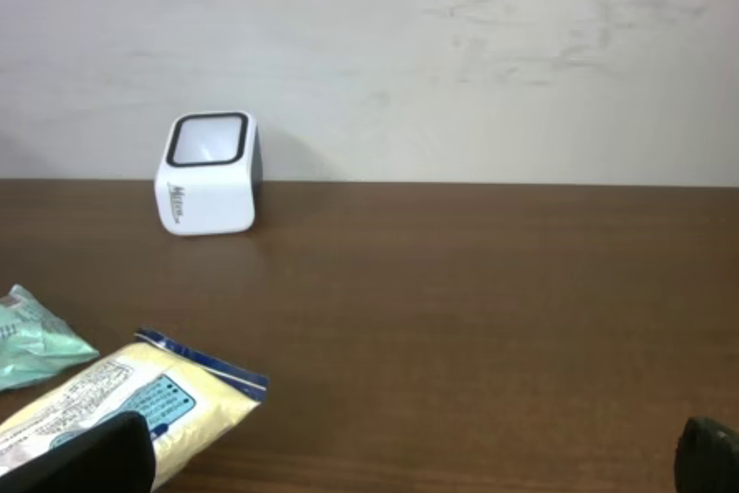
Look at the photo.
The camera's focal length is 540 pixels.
**how far do the fingers have to go forward to get to the teal packet located at (4, 344)
Report lengths in centimeters. Roughly is fine. Spell it out.**
Twenty-one centimetres

**How far sideways must you move the gripper to be aligned with the teal packet located at (4, 344)? Report lengths in centimeters. Roughly is fine. Spell it out.**
Left: twenty-six centimetres

